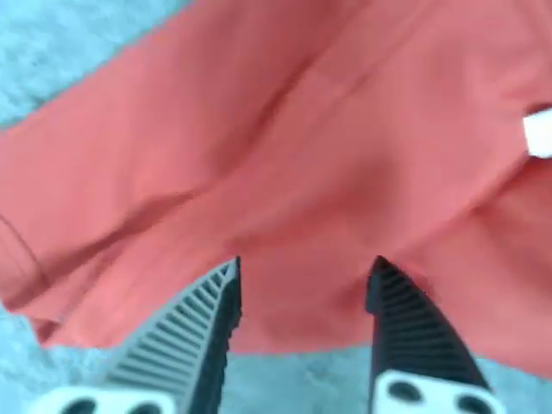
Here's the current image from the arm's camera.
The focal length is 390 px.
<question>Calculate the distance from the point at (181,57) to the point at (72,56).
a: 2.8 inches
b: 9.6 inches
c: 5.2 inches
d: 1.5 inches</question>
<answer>d</answer>
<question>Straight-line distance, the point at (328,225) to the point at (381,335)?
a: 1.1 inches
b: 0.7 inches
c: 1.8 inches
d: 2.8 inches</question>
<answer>d</answer>
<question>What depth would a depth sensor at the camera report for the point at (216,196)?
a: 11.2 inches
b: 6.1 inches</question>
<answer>b</answer>
